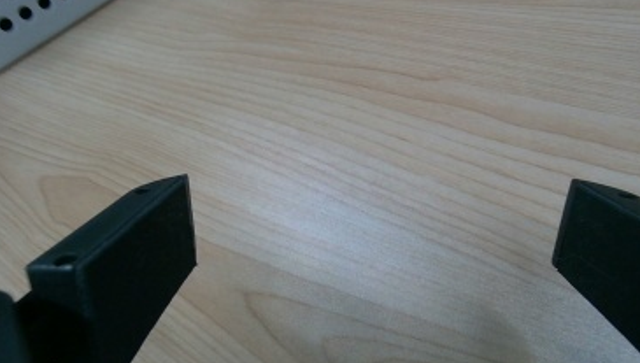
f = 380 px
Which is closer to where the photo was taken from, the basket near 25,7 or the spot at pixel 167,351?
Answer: The spot at pixel 167,351
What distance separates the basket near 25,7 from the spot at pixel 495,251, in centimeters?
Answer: Around 32.4 centimeters
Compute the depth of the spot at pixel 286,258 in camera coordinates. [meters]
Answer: Around 0.134 meters
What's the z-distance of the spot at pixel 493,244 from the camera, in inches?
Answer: Around 4.8 inches
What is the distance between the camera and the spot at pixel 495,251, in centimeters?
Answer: Around 12.1 centimeters
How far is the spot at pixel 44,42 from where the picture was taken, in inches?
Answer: Around 11.0 inches
